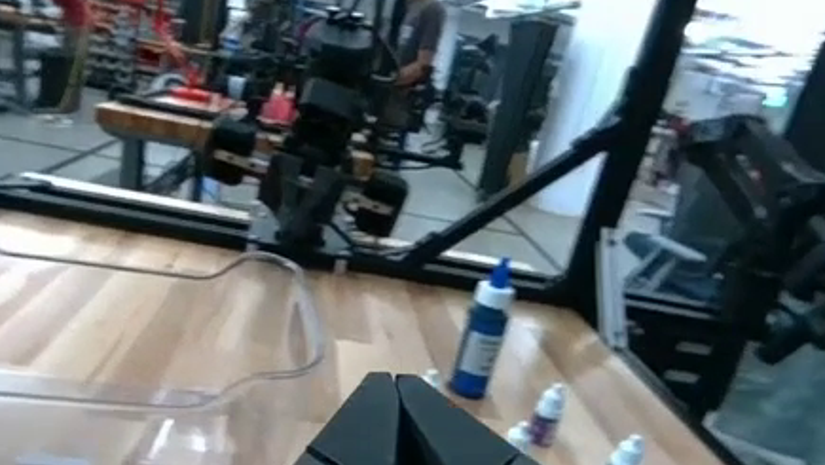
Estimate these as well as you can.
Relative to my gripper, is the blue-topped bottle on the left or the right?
right

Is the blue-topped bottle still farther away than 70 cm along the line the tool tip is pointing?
no

